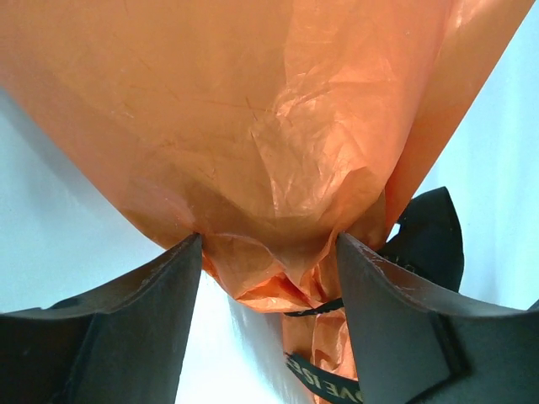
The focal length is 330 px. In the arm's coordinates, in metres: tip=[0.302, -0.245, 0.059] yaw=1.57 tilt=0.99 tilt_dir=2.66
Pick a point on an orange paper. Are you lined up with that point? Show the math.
Orange paper: pixel (266, 126)
Spot straight below the gripper: (272, 242)
Gap right in the image ≈ -0.021 m
Gap up in the image ≈ 0.045 m
Image right, in the arm's axes = (cos(yaw), sin(yaw)) = (cos(1.57), sin(1.57)) = (0.001, 1.000)
Image up, in the arm's axes = (-sin(yaw), cos(yaw)) = (-1.000, 0.001)
Move = gap right × image right + gap up × image up = -0.021 × (0.001, 1.000) + 0.045 × (-1.000, 0.001) = (-0.045, -0.021) m
New position = tip + move = (0.302, -0.245) + (-0.045, -0.021) = (0.257, -0.266) m
Distance to move = √((-0.045)² + (-0.021)²) = 0.050 m
Lined up (within 0.02 m)? 0.050 ≥ 0.02, so no
